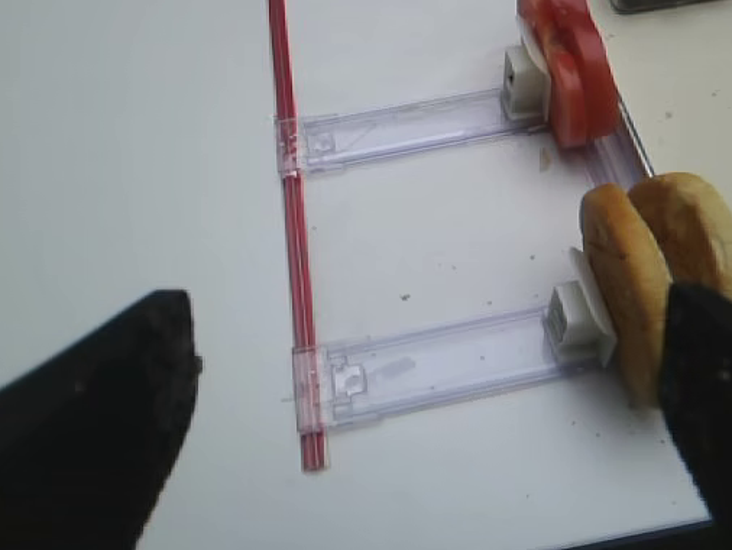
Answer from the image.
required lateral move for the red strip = left
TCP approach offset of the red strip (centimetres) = 24.3
